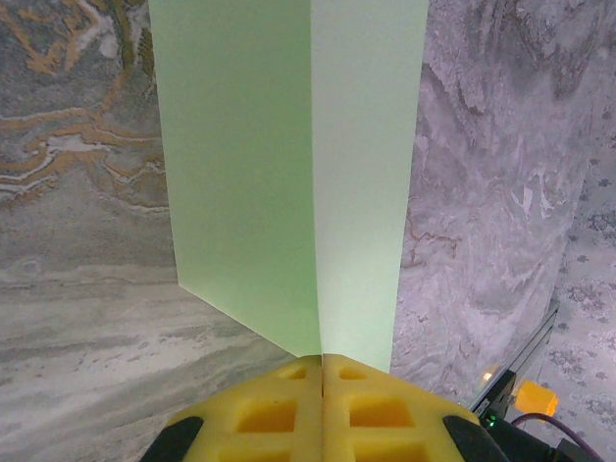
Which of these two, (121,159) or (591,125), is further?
(591,125)

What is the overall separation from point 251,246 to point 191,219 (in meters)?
0.019

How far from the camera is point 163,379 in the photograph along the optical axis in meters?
0.112

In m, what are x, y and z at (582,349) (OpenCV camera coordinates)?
(0.425, 0.184, 0.582)

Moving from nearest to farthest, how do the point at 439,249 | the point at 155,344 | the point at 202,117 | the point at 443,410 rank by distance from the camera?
the point at 443,410 → the point at 202,117 → the point at 155,344 → the point at 439,249

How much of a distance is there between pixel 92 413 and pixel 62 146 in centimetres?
6.8

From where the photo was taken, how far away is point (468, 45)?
0.186m

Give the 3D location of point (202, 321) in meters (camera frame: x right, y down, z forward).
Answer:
(-0.032, 0.027, 0.117)

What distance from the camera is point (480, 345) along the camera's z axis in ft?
1.110

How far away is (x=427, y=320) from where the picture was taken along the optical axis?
0.237 meters

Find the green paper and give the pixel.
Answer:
(291, 173)

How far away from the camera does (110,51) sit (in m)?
0.081

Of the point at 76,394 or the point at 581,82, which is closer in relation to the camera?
the point at 76,394

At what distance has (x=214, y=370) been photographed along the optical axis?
0.411ft

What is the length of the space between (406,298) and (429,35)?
0.129m

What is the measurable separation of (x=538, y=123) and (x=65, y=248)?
322mm

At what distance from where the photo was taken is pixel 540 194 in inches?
13.88

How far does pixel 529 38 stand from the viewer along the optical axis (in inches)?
9.32
